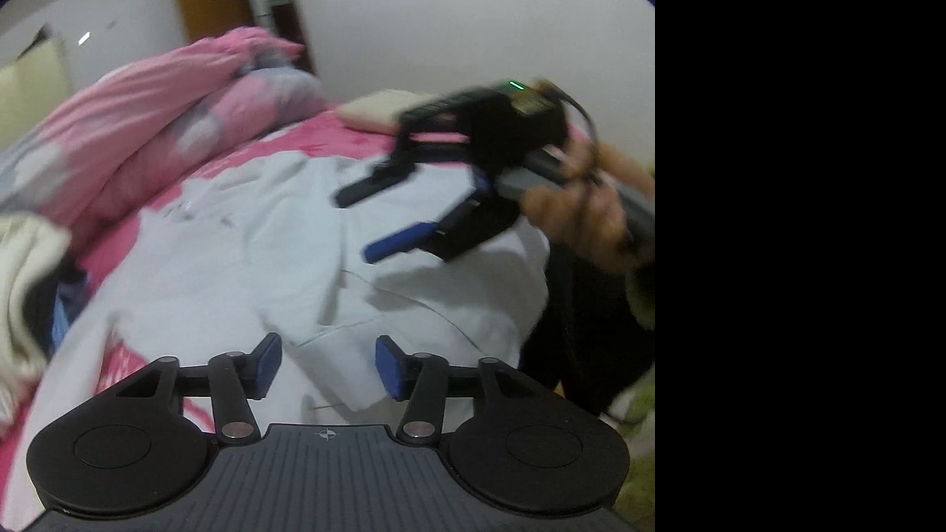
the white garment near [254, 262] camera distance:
31.9 centimeters
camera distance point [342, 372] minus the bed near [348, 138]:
-43.8 centimeters
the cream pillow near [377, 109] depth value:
62.0 centimeters
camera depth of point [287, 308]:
25.2 centimeters
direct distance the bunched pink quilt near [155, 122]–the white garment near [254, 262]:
54.2 centimeters
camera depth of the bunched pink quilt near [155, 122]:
58.1 centimeters
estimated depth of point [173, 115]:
62.7 centimeters
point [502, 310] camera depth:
21.3 centimeters
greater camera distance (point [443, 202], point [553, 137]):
point [443, 202]
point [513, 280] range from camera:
23.2 centimeters
